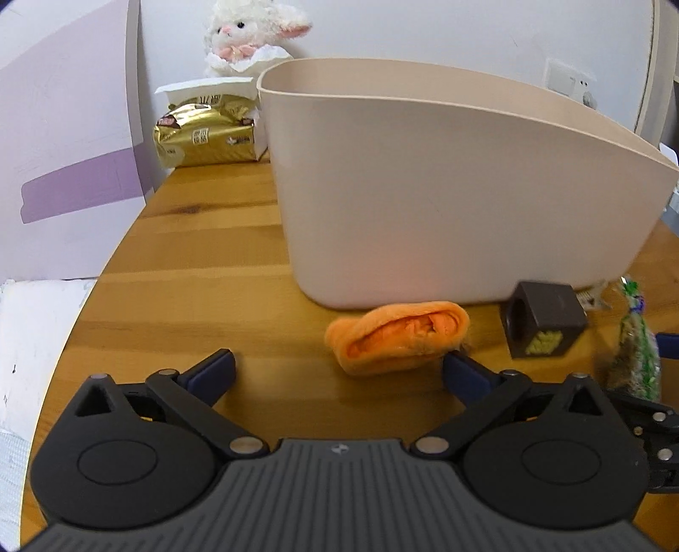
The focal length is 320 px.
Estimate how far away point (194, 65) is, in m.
0.41
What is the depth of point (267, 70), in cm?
15.8
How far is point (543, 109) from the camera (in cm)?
25.2
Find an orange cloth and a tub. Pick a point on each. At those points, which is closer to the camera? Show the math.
Orange cloth: at (397, 337), depth ≈ 13.7 cm
Tub: at (445, 191), depth ≈ 11.3 cm
Depths: 11.3 < 13.7
Closer to the camera: tub
